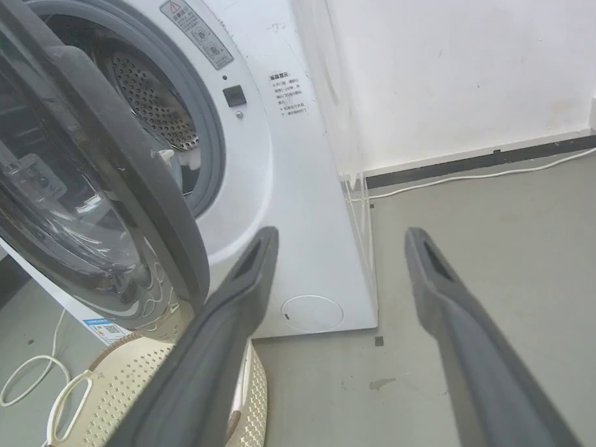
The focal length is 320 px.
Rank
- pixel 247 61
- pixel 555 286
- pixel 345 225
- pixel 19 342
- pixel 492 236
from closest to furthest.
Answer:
pixel 247 61 < pixel 345 225 < pixel 555 286 < pixel 492 236 < pixel 19 342

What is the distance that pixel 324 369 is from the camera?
59.2 cm

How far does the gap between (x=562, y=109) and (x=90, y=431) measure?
4.096ft

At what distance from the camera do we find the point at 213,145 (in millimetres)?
424

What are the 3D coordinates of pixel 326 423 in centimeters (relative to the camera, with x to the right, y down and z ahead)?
(4.6, 32.6, 51.9)

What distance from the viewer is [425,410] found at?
480 mm

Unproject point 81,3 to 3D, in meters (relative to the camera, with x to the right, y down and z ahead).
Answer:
(-0.228, -0.231, 0.343)

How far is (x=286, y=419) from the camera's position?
1.788 ft

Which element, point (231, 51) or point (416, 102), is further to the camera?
point (416, 102)

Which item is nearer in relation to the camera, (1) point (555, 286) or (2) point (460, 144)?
(1) point (555, 286)

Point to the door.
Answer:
(133, 156)

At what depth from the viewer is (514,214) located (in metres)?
0.73

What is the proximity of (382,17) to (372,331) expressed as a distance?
71.8 cm

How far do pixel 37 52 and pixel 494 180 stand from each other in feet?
3.17

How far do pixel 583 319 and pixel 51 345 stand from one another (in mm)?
1233

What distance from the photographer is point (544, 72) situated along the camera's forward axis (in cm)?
73.5

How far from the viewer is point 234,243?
51.3 cm

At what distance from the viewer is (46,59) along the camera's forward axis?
182 millimetres
